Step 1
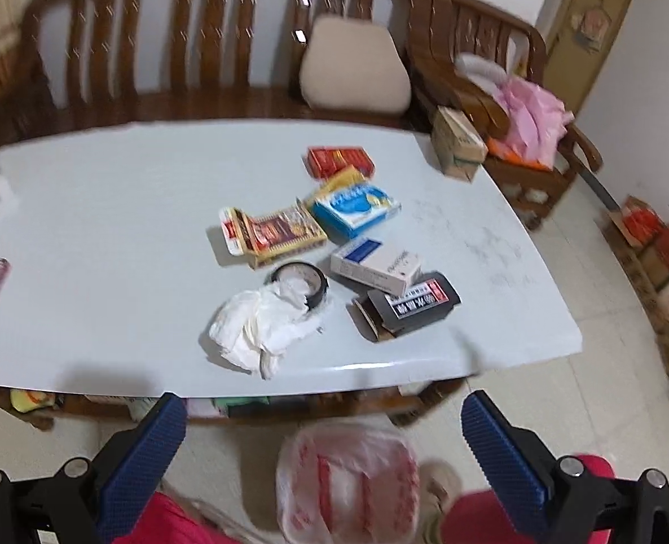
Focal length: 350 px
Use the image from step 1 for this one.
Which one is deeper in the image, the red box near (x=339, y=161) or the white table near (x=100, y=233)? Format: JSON {"answer": "red box"}
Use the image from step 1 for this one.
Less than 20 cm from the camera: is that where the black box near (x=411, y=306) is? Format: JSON {"answer": false}
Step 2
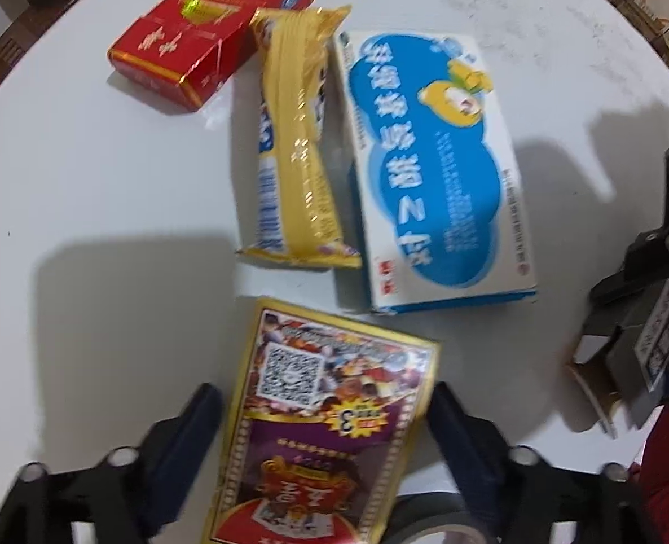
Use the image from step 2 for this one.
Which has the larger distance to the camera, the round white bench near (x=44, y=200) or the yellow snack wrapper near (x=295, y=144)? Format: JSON {"answer": "round white bench"}
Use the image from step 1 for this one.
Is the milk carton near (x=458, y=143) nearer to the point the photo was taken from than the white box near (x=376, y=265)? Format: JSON {"answer": false}
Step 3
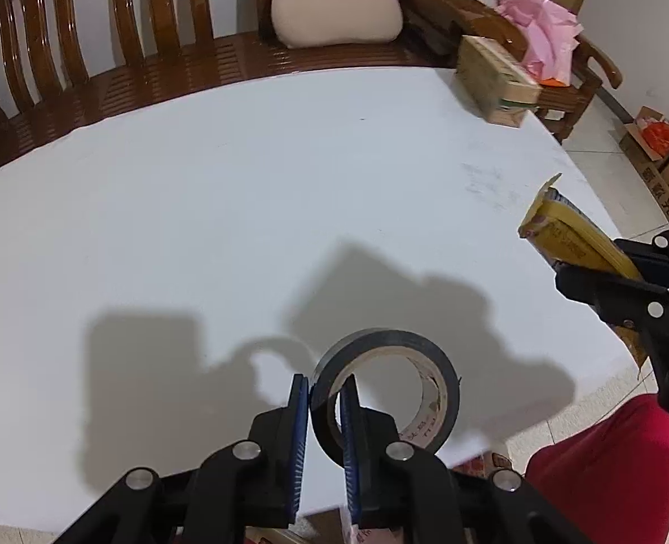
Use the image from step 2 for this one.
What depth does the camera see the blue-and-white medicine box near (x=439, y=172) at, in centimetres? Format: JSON {"answer_cm": 10.6}
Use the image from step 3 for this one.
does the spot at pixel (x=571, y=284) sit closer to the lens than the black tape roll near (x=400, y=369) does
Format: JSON {"answer": true}
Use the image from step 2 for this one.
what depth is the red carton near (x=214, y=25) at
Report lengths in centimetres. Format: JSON {"answer_cm": 11.0}
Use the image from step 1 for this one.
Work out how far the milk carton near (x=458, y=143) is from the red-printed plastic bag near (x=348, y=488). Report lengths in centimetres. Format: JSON {"answer_cm": 71.5}
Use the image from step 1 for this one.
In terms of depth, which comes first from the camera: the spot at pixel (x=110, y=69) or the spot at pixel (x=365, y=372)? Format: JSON {"answer": "spot at pixel (x=365, y=372)"}
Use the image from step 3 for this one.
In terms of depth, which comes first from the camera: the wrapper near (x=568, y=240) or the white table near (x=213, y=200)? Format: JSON {"answer": "wrapper"}
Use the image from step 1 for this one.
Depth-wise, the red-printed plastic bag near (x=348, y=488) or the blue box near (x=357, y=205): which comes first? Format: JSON {"answer": "blue box"}
